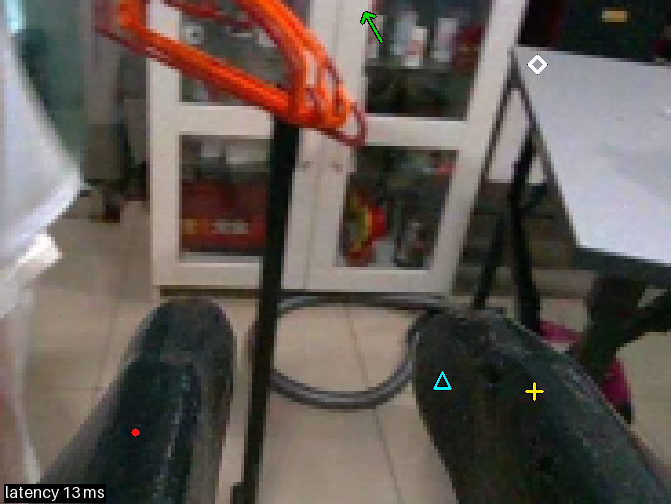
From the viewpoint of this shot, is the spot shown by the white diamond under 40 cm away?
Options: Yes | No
No

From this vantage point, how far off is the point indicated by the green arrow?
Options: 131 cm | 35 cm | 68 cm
131 cm

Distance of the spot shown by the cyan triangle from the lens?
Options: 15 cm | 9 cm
9 cm

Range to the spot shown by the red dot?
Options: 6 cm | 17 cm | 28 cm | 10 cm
6 cm

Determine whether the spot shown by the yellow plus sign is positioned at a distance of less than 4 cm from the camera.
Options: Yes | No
No

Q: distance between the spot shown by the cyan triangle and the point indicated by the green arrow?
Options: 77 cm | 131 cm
131 cm

